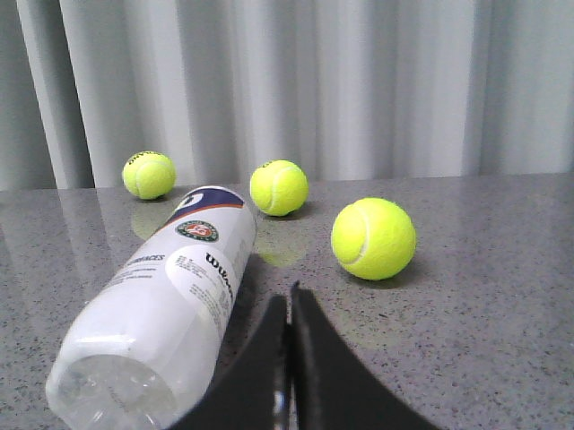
What depth does the camera see the ball at pixel 374,238 at? A rough figure will do.
Close to 33cm.
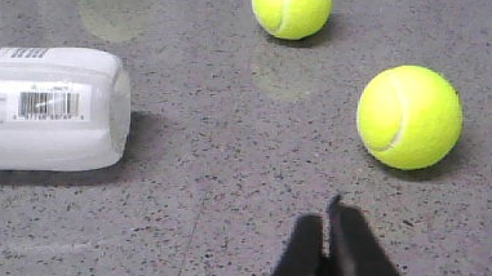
What depth does the camera see the ball at pixel 408,115 at? A rough figure will do.
Close to 38cm.
